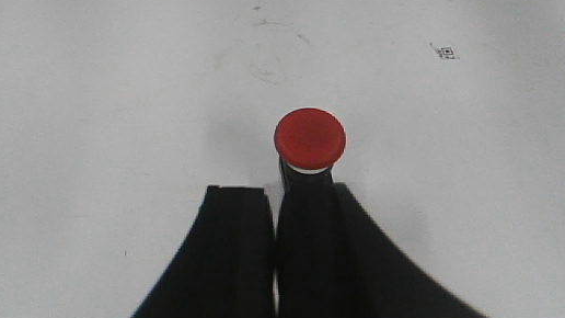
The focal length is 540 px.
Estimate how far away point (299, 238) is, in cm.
9.3
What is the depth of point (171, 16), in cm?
44.9
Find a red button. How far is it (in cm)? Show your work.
Position in the image: (309, 136)
Edges: (275, 139), (345, 139)
Size in pixels = 345 - 275 = 70 px
True size ≈ 3.7 cm
Depth = focal length * true size / size in pixels = 540 * 3.7 / 70 = 28.5 cm
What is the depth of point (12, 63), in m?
0.41
